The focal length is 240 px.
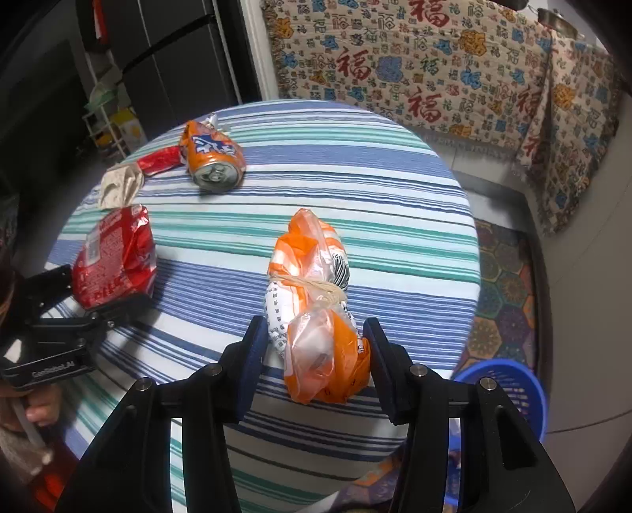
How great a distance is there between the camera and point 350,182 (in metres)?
0.235

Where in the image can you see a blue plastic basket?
[509, 387]

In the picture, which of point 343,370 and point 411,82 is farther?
point 411,82

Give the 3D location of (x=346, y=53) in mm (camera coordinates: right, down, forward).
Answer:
(107, -688, 583)

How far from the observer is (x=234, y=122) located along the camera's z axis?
1.272ft

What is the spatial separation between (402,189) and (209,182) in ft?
0.640

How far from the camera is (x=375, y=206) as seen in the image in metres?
0.211

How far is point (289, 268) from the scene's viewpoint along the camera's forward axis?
0.368 ft

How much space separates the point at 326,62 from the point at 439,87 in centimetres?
39.0

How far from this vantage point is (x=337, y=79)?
68.3 centimetres

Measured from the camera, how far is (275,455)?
4.06 inches

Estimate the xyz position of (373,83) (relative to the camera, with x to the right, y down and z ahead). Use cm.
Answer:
(20.2, -60.2, 64.8)

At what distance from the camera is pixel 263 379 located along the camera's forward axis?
13.2 centimetres

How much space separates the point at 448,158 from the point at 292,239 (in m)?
0.941

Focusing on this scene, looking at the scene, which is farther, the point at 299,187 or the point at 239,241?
the point at 299,187

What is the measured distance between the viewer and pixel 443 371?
0.398 feet

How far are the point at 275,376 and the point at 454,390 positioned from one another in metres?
0.102

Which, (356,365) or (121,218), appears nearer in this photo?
(356,365)
